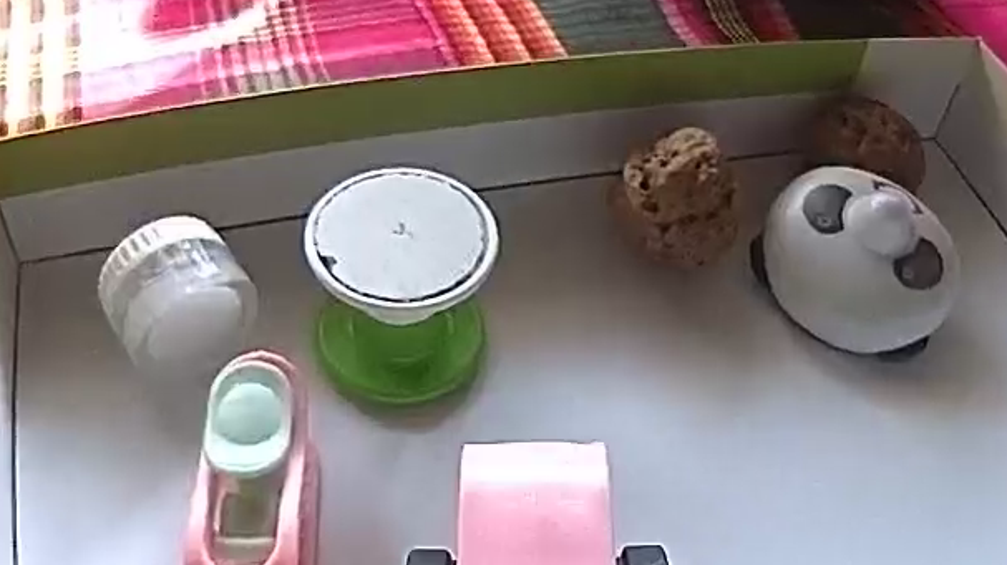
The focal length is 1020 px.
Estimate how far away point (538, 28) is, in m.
0.277
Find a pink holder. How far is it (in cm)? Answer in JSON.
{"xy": [252, 522], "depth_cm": 15.2}
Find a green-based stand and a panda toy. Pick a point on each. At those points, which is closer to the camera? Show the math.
Green-based stand: at (400, 270), depth ≈ 17.2 cm
Panda toy: at (853, 255), depth ≈ 20.7 cm
Depths: 17.2 < 20.7
Closer to the camera: green-based stand
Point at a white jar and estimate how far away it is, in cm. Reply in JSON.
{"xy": [178, 285], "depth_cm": 17.4}
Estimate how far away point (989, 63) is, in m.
0.235
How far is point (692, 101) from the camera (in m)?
0.229
